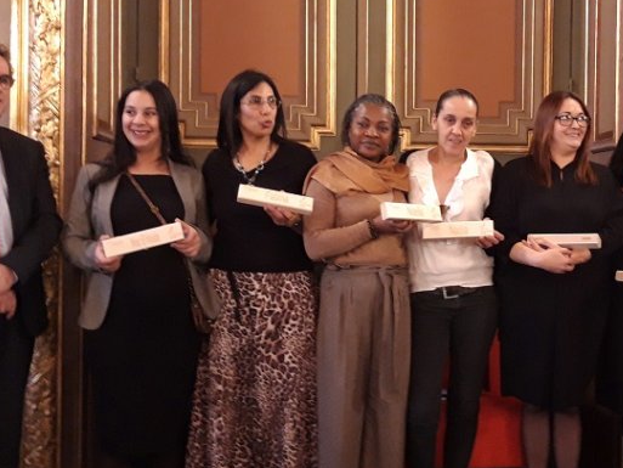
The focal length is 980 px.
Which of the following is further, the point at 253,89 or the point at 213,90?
the point at 213,90

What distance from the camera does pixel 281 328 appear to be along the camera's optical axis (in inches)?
125

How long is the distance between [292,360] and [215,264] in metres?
0.40

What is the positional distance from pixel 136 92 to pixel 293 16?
4.56 ft

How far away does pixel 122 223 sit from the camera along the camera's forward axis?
3.15 metres

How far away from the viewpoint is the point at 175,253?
316 centimetres

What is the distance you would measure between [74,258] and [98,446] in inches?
23.9

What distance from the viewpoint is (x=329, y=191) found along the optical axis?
3.11 m

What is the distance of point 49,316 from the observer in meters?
3.49

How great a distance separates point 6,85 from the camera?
310cm

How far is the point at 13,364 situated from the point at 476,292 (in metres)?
1.46

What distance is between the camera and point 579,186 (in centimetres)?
311

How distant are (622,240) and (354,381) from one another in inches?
38.4

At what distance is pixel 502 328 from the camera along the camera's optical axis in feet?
10.5

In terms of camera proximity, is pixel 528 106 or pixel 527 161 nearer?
pixel 527 161

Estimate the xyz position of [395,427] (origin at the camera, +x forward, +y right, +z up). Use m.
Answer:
(3.12, 0.27, -0.61)

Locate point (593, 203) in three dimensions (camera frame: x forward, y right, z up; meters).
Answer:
(3.09, 0.91, 0.10)

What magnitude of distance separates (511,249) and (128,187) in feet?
4.07

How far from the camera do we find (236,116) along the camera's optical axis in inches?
126

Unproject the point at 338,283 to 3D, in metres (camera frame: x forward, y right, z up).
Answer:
(3.12, 0.09, -0.16)
